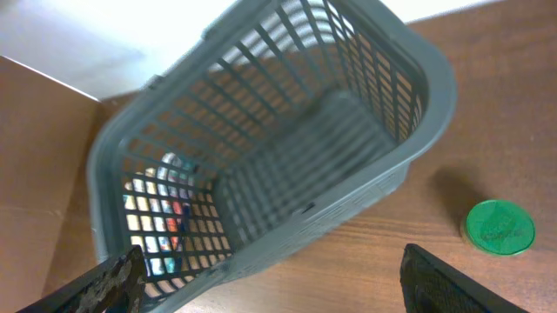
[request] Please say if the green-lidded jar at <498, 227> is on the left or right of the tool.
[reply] right
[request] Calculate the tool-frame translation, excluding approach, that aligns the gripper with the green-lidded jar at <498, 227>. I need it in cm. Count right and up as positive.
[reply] [26.5, -14.7]
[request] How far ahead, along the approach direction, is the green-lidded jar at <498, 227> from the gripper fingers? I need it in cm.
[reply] 20.0
